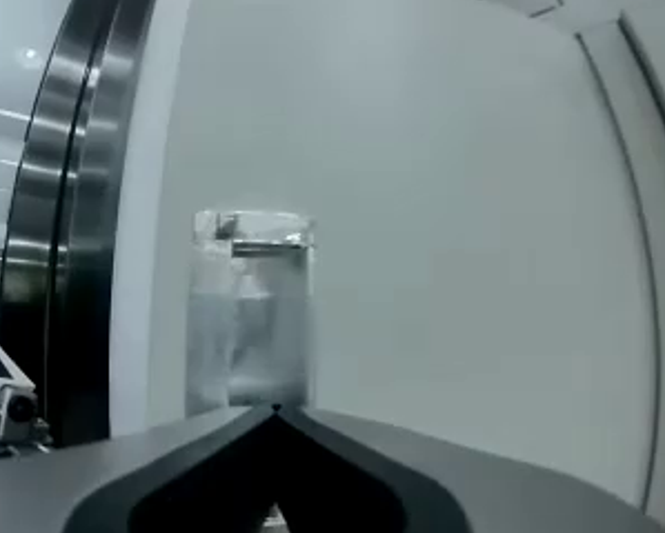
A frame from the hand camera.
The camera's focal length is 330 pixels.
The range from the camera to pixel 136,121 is 53 cm.
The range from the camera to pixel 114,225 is 48 cm.
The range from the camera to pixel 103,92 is 46 cm.
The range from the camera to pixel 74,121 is 59 cm.
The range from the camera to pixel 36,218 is 52 cm.
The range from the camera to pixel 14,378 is 16 cm.
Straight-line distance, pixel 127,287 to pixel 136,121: 32 cm.
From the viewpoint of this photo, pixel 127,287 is 50 cm away.
